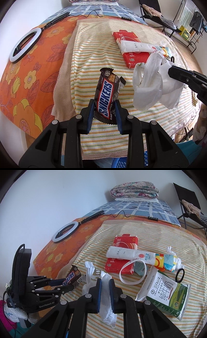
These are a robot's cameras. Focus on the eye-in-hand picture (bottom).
- Which of the spot at (139, 215) or the wrapper @ (71, 277) is the shorter distance from the camera?
- The wrapper @ (71, 277) sits closer.
- If I'm looking through this camera, how far away is the spot at (150, 205)?
- Somewhere near 26.4 in.
- I'm checking: the green-white milk carton @ (167, 292) further than 3.1 in from the camera?
- Yes.
- So is the white wet-wipe pack @ (130, 254) further from the camera than 17 in, would you say?
- No.
- How far does the white plastic bag @ (103, 286) lie from the point of view of this shot?
- Estimated at 4.8 in.
